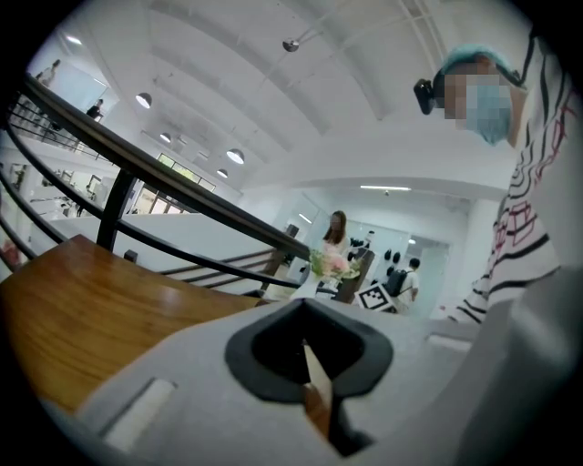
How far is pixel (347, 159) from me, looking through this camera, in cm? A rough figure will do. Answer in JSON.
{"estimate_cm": 214}
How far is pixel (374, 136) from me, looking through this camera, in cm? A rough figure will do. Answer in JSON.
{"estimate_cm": 192}
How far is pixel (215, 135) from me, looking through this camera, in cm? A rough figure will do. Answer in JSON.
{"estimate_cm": 387}
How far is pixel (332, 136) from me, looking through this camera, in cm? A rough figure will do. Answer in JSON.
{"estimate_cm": 284}
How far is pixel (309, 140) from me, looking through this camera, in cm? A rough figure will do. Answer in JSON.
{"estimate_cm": 356}
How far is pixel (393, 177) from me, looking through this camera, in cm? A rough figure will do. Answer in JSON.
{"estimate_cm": 145}
